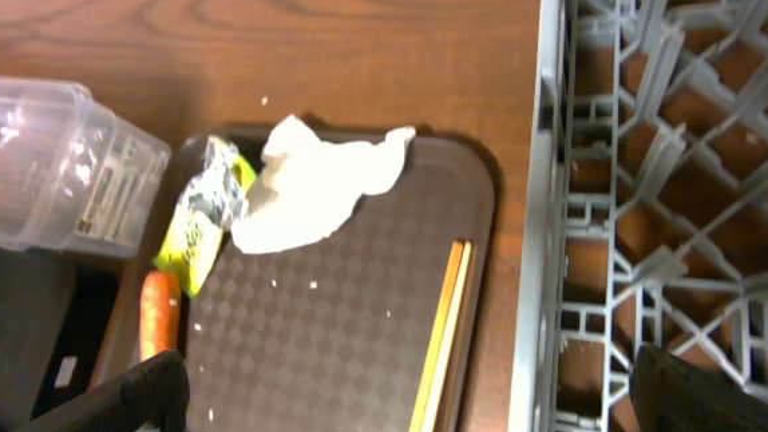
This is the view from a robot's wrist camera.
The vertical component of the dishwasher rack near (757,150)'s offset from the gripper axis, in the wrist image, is 0.8 centimeters up.
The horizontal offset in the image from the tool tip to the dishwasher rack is 19.9 centimeters to the right.
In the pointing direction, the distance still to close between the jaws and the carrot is 21.9 centimeters.
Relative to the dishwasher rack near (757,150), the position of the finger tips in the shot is lower.
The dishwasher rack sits 24.8 centimeters from the camera.
